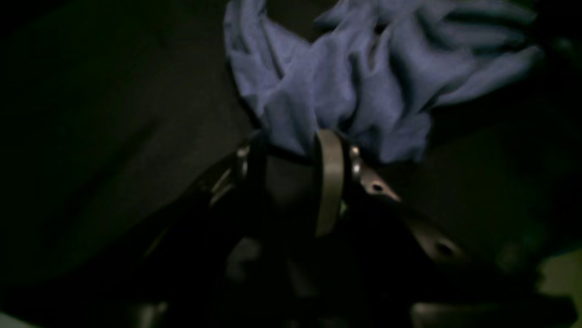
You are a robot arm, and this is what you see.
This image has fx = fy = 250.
[request] the spot at pixel [311, 26] or the spot at pixel [174, 99] nearer to camera
Format: JSON
[reply] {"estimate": "spot at pixel [174, 99]"}
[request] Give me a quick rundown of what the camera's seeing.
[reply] A crumpled blue-grey cloth lies on a dark surface near the top of the frame. Dark gripper fingers reach up toward it from the bottom. The shot is dim and somewhat blurry.
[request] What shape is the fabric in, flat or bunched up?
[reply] It's bunched into an irregular, wrinkled heap with loose ends sticking out.
[request] I want to know how far the spot at pixel [179, 39] is from the camera. (Unit: centimeters) No need to be exact. Format: JSON
[reply] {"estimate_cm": 29}
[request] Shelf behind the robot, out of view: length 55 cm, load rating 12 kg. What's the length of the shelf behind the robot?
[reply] The shelf is 55 cm long.
[request] does the camera sit more than 12 centimetres from the spot at pixel [158, 83]
Format: JSON
[reply] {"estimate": true}
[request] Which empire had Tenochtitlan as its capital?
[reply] The Aztec Empire
[request] The point seen at [363, 78] and the spot at pixel [275, 17]: which of them is farther from the lens? Format: JSON
[reply] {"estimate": "spot at pixel [275, 17]"}
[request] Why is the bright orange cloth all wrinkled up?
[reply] The cloth is blue-grey, not orange.
